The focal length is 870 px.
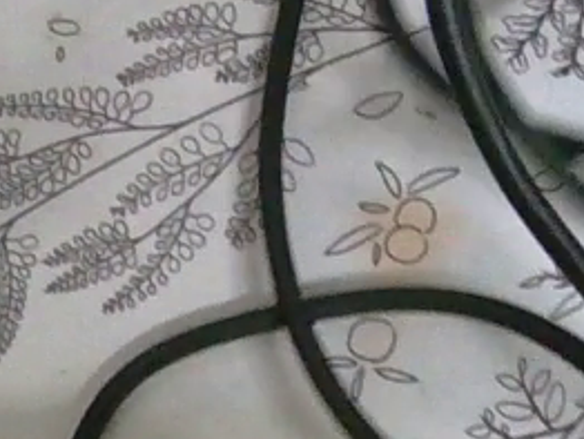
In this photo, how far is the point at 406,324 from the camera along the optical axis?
111mm

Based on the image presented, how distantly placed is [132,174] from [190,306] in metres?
0.02

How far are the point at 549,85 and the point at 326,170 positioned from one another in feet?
0.10

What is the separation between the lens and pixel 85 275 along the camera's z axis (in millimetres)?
111

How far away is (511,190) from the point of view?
0.10 metres

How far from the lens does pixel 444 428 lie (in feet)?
0.36

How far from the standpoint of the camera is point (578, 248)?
10.5 centimetres

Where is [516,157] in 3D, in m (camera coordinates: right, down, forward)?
(0.024, -0.007, 0.101)

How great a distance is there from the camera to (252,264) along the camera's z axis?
11.2cm

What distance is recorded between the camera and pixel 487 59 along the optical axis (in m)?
0.12

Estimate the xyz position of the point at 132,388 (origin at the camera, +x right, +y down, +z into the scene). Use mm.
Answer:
(-20, 21, 107)

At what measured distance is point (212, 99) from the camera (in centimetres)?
11.6

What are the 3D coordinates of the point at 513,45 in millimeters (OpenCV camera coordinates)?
(29, -23, 119)

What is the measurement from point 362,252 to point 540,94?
0.03 metres

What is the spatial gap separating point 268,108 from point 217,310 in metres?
0.03

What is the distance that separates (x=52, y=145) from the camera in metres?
0.11

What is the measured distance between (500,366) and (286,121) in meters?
0.04
